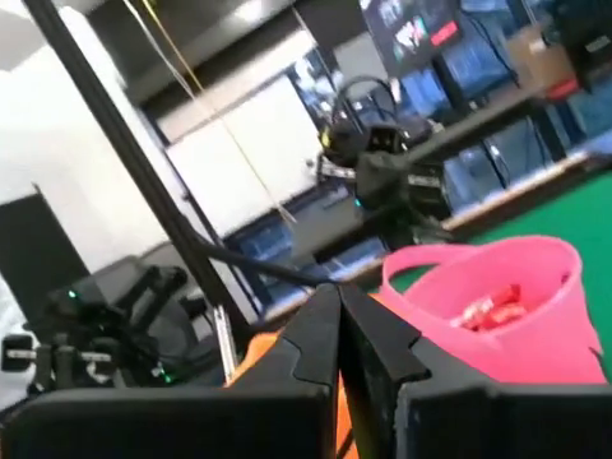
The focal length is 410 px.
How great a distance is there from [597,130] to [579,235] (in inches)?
112.84

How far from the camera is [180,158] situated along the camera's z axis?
367.7 cm

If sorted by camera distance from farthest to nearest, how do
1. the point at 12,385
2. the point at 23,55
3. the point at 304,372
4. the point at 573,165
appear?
the point at 23,55
the point at 12,385
the point at 573,165
the point at 304,372

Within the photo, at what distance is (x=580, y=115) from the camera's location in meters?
2.805

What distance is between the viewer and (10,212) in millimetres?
2371

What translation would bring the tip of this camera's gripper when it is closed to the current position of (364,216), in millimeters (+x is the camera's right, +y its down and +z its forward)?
(94, -43, 635)

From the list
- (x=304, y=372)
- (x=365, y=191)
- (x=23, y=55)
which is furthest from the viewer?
(x=23, y=55)

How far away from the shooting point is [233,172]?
3680 mm

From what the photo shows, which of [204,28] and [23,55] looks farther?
[204,28]

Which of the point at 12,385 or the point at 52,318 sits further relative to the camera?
the point at 12,385

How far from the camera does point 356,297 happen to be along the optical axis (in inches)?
3.75

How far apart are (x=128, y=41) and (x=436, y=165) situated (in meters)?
3.688

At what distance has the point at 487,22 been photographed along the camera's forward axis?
105.37 inches

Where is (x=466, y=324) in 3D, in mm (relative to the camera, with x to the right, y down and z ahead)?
(127, 76, 329)

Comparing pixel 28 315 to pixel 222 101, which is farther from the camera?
pixel 222 101

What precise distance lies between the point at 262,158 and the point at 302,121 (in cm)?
47.9

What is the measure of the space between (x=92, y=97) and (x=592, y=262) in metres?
0.790

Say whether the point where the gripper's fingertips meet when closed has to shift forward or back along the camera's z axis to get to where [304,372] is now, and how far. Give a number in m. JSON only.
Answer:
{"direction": "back", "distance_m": 0.047}

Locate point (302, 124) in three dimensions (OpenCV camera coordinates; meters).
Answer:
(-0.029, -0.905, 3.560)

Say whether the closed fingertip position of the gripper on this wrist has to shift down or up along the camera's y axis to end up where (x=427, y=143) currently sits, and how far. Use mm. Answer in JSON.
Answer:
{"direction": "up", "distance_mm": 261}

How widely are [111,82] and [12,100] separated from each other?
0.887 meters

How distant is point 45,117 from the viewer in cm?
298.1

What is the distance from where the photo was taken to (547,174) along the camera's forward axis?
0.811 m

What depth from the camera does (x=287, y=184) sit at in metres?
3.677

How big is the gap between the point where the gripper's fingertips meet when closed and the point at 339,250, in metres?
1.024

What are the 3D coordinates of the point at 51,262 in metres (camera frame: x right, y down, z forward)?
(-1.492, 0.191, 2.393)

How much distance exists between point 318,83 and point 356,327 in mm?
3610
